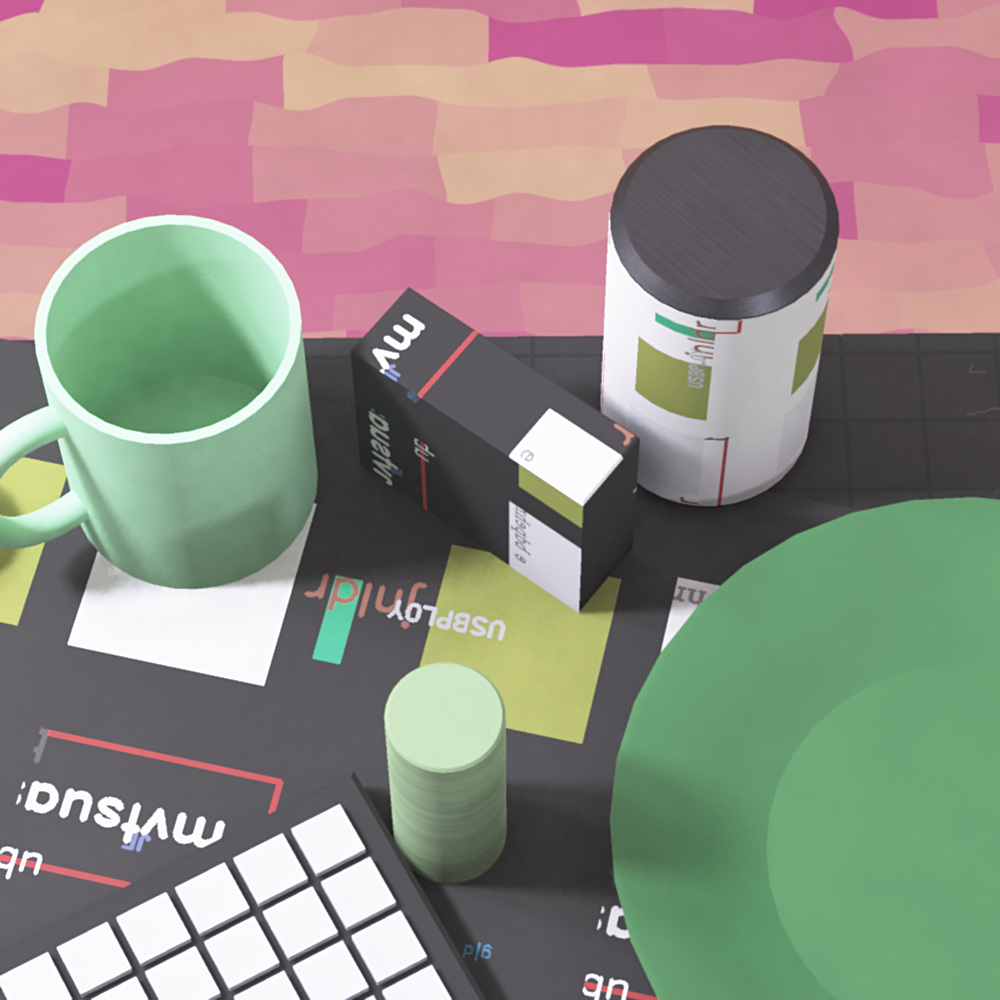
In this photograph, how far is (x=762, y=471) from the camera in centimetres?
103.3

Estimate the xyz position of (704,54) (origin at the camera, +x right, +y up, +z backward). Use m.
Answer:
(0.119, 0.260, -1.946)

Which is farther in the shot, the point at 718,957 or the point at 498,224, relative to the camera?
the point at 498,224

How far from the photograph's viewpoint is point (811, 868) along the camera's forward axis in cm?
98.8

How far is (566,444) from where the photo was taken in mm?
977

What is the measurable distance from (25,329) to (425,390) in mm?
910

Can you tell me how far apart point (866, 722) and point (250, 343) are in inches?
8.78

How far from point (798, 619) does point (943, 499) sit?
5.9 centimetres

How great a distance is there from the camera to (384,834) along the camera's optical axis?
3.224ft

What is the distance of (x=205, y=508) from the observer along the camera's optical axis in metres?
0.991

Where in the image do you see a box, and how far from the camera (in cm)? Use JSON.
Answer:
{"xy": [495, 448], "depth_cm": 97.8}

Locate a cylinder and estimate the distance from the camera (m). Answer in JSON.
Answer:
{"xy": [447, 771], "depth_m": 0.916}

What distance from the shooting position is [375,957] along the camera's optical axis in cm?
96.1

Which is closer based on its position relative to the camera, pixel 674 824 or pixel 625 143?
pixel 674 824

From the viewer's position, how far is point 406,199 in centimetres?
190.0

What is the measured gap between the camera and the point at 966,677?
1017 millimetres

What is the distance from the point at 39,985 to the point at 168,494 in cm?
14.7

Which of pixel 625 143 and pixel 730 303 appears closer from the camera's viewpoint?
pixel 730 303

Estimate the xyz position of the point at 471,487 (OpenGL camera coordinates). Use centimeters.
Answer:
(-0.9, 0.4, -101.1)
